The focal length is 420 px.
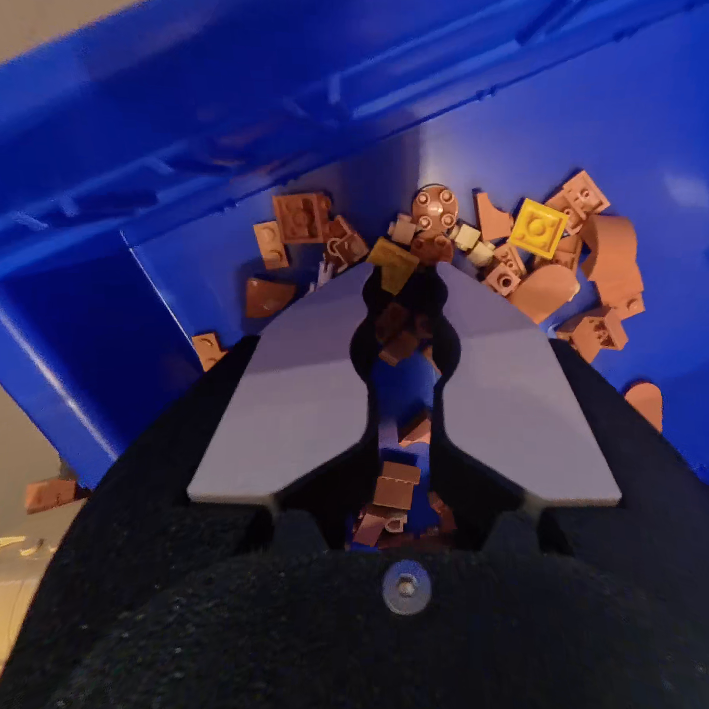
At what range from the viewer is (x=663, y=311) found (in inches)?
5.91

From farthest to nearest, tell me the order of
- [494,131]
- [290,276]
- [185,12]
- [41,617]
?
[290,276] → [494,131] → [41,617] → [185,12]

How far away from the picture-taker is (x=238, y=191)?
0.123m

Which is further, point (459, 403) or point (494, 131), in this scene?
point (494, 131)

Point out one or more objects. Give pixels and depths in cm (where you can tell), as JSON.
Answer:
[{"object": "round brown plate", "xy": [435, 210], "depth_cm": 13.5}, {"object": "mustard plate", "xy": [392, 268]}, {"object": "blue bin", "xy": [392, 15], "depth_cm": 4.7}, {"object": "bright yellow plate", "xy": [537, 227], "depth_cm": 13.3}]

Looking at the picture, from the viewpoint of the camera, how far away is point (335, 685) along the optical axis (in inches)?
1.87

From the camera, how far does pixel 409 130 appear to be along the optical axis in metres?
0.127

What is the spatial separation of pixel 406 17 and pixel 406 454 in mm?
161

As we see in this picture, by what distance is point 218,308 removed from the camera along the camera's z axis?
0.519ft

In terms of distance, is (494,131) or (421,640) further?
(494,131)

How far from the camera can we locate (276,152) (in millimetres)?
93

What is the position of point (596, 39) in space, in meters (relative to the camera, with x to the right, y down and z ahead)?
(0.068, -0.088, 0.100)

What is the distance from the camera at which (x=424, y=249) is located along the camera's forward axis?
0.141 metres

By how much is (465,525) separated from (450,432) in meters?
0.129

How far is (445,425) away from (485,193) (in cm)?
8.7

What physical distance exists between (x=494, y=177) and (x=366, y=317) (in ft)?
0.244

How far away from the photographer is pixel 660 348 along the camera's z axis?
0.157m

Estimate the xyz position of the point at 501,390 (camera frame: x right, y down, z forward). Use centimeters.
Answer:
(2.9, 0.7, 8.1)
